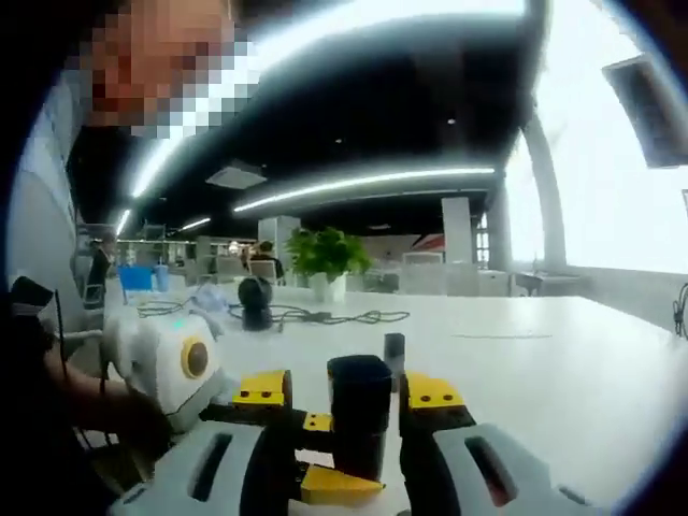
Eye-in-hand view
Prompt: Roughly how far is the point at 382,343 from the point at 185,406 in the actual scene?
Response: 42.5cm

Prompt: Along the viewing direction, how far away is the point at 197,181?
Response: 356.2cm

Prompt: Depth of the point at 185,406 from the viewer?
Response: 9.4cm

Prompt: What is the distance between the camera and the point at 521,153?
Response: 233.5cm

Prompt: What's the distance from my viewpoint to the point at 382,343?
Response: 47.7cm

